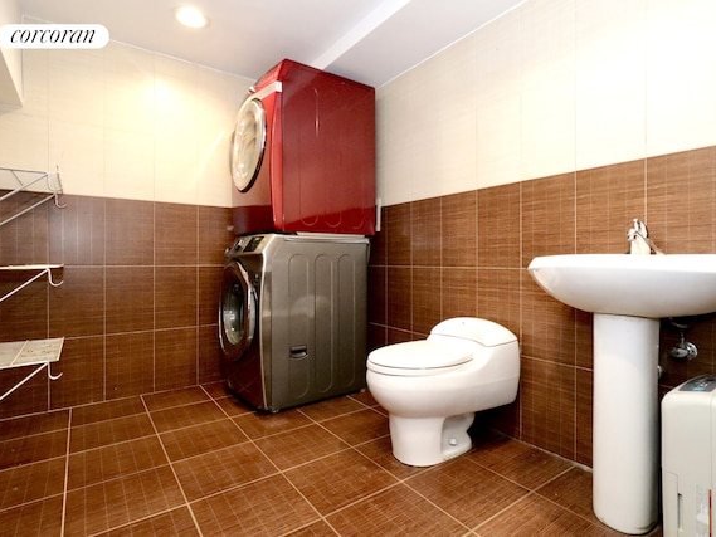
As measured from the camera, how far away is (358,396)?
2420 millimetres

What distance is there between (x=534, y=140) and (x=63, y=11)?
2.49 metres

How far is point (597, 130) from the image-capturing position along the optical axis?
1494 millimetres

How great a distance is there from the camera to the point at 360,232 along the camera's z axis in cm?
249

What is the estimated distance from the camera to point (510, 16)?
1.80m

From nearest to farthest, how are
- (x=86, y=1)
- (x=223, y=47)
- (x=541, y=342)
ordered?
(x=541, y=342), (x=86, y=1), (x=223, y=47)

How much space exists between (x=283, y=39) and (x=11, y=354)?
2.17m

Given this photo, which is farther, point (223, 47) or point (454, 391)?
point (223, 47)

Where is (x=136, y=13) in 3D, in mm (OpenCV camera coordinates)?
(-1168, -1352, 2091)

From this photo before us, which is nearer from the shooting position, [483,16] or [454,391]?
[454,391]

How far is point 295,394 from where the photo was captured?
7.25 feet

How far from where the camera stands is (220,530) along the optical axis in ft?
4.12

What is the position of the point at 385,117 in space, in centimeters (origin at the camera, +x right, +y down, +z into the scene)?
(19, -102, 259)

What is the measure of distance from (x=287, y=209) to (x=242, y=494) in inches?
53.5

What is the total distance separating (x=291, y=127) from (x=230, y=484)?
175 cm

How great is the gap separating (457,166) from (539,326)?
940mm

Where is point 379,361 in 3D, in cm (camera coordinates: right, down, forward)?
(9, 39, 160)

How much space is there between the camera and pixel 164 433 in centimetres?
197

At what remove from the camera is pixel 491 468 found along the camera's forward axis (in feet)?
5.18

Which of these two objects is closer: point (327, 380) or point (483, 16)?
point (483, 16)

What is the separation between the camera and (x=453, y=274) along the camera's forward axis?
2095 mm

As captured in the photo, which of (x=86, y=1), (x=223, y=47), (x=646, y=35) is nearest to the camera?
(x=646, y=35)

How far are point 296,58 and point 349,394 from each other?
87.0 inches
